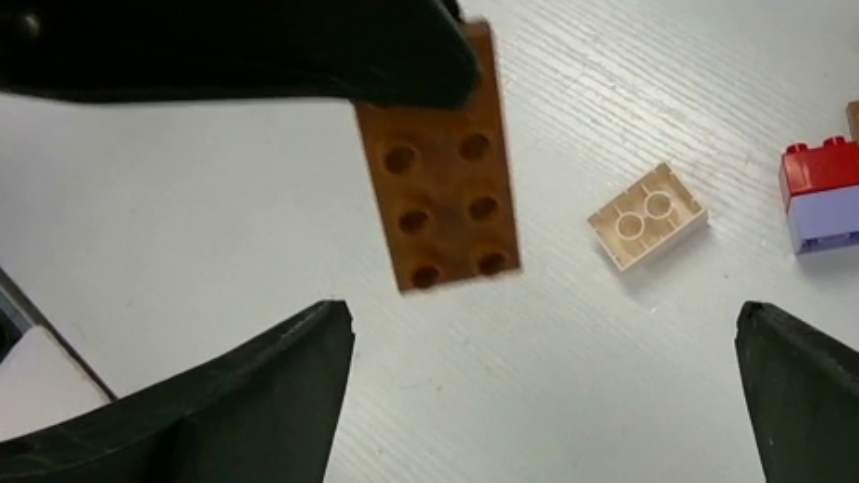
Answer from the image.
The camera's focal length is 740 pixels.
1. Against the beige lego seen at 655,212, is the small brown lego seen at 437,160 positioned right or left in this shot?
Left.
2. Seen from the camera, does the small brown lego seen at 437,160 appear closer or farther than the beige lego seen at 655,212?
Closer.
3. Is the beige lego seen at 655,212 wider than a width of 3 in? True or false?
False.
